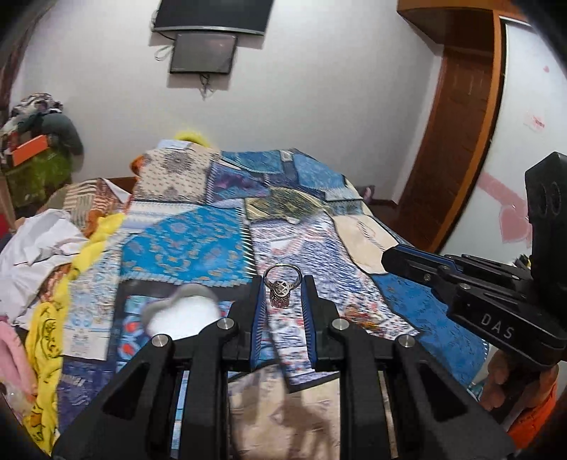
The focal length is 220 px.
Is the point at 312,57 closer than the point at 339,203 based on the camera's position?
No

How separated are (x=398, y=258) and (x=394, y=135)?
6.895 feet

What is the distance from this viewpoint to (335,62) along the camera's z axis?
4.068 ft

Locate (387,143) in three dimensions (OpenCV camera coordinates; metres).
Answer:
(0.991, -0.809, 1.805)

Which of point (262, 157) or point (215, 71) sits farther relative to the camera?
point (215, 71)

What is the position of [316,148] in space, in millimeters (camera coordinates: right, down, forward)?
(257, -637, 1651)

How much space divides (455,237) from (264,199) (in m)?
1.200

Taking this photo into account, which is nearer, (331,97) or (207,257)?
(207,257)

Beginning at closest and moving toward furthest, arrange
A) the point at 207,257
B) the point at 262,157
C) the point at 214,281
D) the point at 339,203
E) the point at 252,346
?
1. the point at 252,346
2. the point at 214,281
3. the point at 207,257
4. the point at 339,203
5. the point at 262,157

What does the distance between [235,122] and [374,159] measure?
1305 mm

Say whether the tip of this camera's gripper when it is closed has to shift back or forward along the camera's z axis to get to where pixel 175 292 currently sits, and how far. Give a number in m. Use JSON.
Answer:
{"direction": "forward", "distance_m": 0.105}

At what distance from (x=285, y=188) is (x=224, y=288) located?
0.397 m

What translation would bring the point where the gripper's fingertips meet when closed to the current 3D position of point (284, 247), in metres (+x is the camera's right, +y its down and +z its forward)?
(0.001, -0.002, 0.236)

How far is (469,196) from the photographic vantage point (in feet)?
3.020

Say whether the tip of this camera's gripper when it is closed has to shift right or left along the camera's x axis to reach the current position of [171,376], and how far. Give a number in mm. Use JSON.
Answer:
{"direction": "left", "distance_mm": 39}

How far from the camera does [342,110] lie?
1503 millimetres

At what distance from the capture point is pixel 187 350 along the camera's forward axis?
0.066m

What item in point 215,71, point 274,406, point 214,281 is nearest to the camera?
point 274,406

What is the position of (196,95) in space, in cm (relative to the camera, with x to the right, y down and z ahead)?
(-57.3, -86.7, 114.2)

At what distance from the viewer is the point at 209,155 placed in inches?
27.42

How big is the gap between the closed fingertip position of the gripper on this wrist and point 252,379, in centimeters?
12.0

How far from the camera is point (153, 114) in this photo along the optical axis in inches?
43.61

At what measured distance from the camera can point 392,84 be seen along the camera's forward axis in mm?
1432

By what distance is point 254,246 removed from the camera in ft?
1.223

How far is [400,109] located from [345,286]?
2.051 m

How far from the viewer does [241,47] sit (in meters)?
1.026

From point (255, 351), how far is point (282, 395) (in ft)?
0.403
